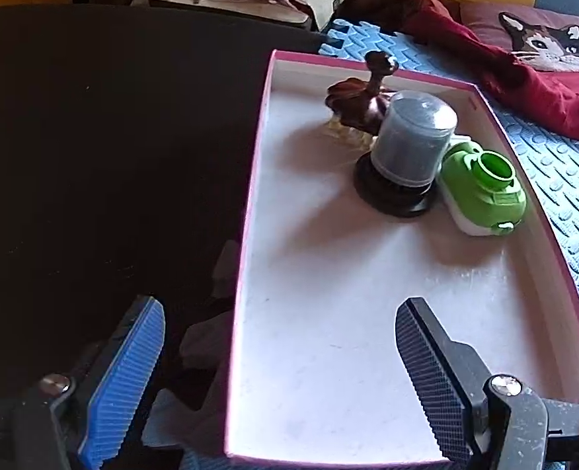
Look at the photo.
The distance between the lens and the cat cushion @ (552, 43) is 64.0 cm.
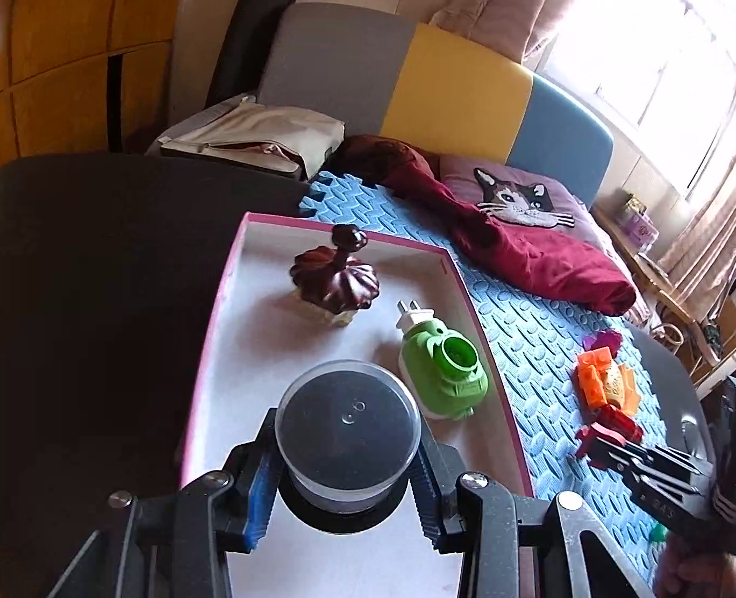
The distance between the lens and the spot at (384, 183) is 46.2 cm.
